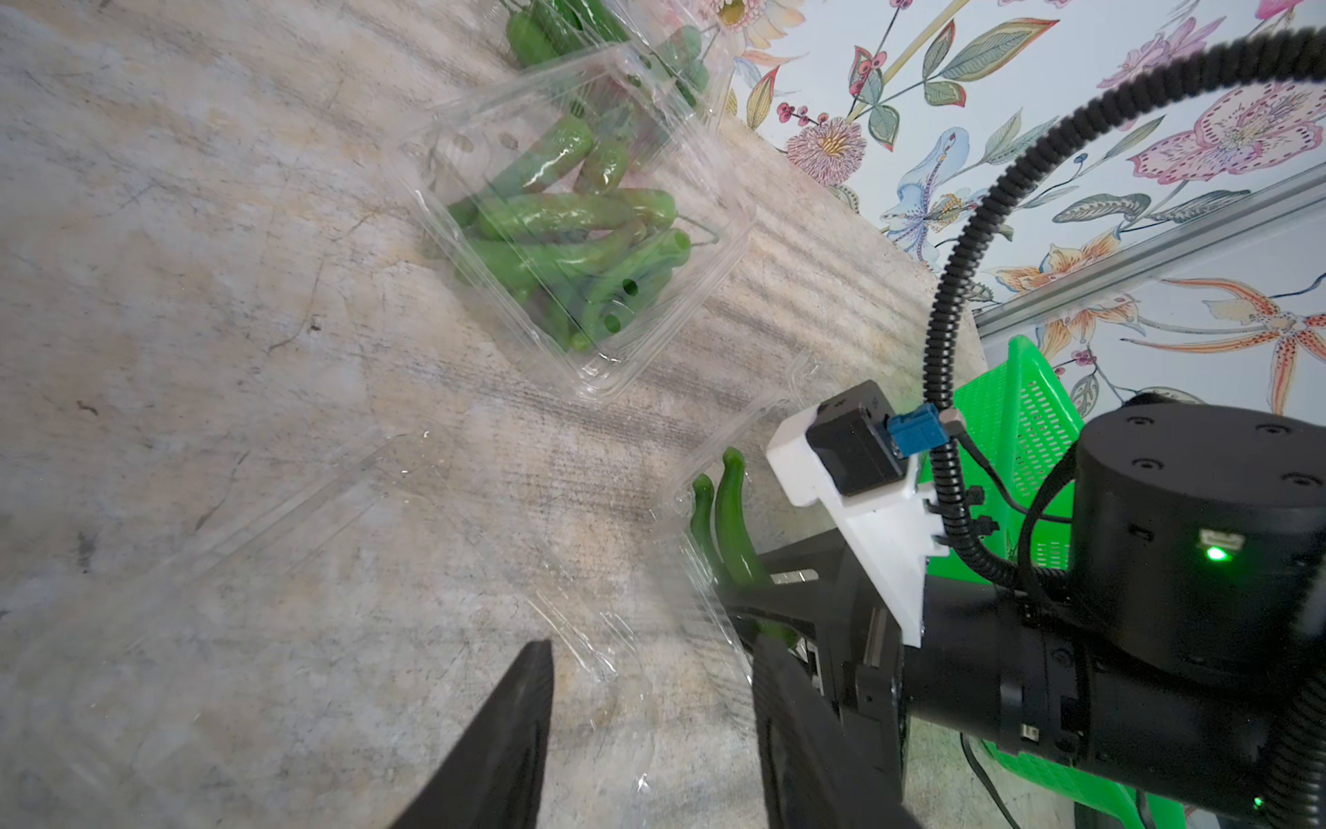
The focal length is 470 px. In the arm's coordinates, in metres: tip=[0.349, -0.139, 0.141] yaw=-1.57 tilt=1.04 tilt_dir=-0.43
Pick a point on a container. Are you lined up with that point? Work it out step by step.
Container: at (587, 274)
Where the gripper would land, going straight down: (470, 650)
Error right in the image ≈ 0.019 m
Error up in the image ≈ 0.161 m
Image right, in the arm's axes = (cos(yaw), sin(yaw)) = (cos(-1.57), sin(-1.57)) = (0.001, -1.000)
Image up, in the arm's axes = (-sin(yaw), cos(yaw)) = (1.000, 0.001)
Move = error right * image right + error up * image up = 0.019 * (0.001, -1.000) + 0.161 * (1.000, 0.001) = (0.161, -0.019) m
Goal = tip + move = (0.349, -0.139) + (0.161, -0.019) = (0.510, -0.158) m
Distance to move = sqrt(0.161^2 + (-0.019)^2) = 0.162 m
Lined up (within 0.02 m)? 0.162 >= 0.02, so no
